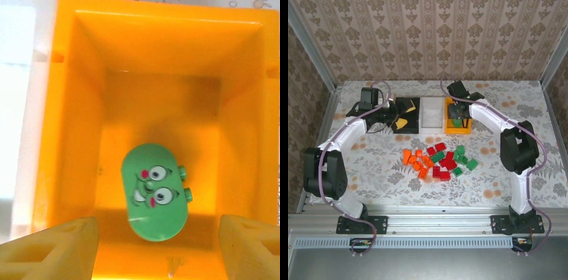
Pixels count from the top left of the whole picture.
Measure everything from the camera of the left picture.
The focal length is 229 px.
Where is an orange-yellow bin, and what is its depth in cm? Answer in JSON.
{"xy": [73, 117], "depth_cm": 12.9}
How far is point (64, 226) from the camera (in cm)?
8.2
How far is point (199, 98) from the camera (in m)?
0.191
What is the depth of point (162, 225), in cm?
14.7
